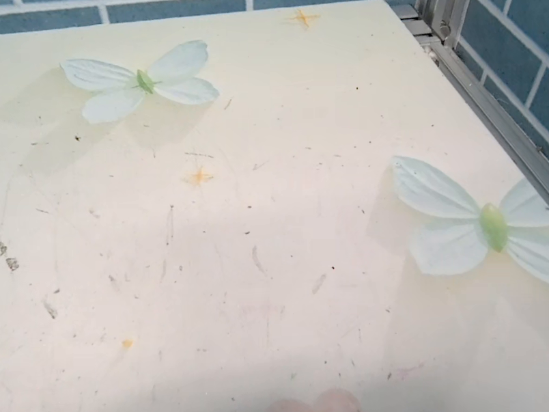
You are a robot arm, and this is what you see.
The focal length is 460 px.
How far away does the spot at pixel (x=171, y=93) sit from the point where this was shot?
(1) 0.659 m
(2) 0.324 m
(2)

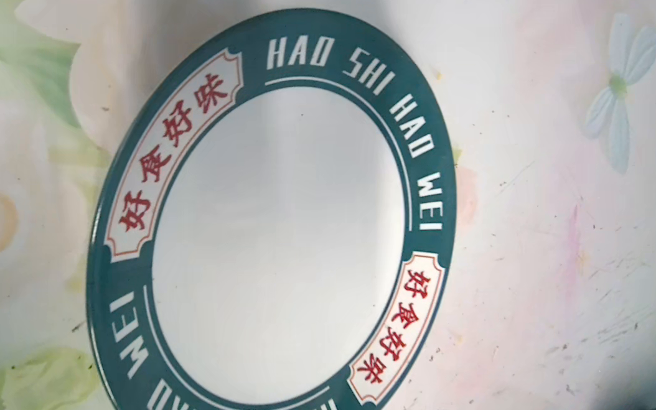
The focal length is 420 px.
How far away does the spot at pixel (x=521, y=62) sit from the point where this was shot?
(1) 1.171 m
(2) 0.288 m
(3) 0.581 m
(2)

